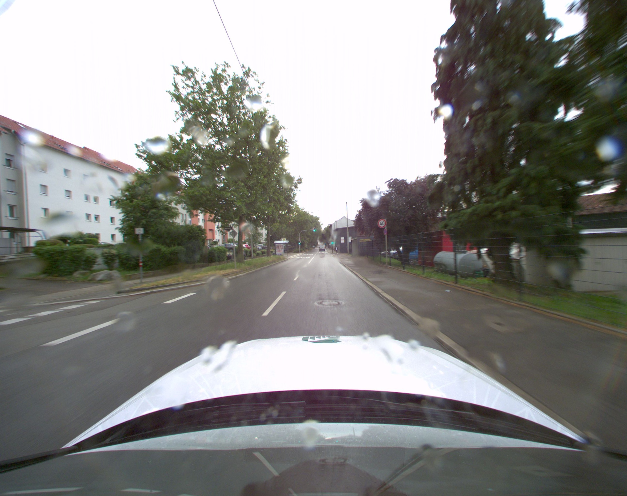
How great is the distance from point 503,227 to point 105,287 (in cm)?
1650

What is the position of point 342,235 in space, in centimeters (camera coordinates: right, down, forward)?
(562, -257, 5321)

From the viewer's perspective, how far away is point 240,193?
14.8m

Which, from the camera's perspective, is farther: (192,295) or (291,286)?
(291,286)

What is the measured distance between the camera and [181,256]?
19474mm

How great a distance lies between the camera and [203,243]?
80.8 feet

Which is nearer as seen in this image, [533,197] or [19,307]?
[533,197]

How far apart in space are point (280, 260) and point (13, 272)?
19.3 metres

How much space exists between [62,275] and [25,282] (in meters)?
1.30

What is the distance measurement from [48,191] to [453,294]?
4277cm

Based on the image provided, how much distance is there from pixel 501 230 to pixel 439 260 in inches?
280

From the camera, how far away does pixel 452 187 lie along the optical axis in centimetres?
858

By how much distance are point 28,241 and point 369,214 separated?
36961mm

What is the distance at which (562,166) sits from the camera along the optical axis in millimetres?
4414

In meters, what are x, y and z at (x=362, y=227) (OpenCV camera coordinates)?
(3.83, -1.63, 19.92)

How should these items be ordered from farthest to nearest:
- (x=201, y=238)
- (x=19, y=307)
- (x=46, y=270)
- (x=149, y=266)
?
(x=201, y=238)
(x=149, y=266)
(x=46, y=270)
(x=19, y=307)

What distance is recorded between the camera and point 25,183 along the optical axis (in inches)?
1021

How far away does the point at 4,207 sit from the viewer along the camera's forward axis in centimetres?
2353

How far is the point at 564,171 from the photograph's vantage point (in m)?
4.42

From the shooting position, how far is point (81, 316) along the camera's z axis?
19.8 feet

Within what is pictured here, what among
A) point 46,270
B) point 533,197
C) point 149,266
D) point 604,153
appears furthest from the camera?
point 149,266

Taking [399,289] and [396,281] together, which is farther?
[396,281]

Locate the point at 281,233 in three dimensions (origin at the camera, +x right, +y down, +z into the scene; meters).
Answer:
(-10.83, -3.76, 69.92)
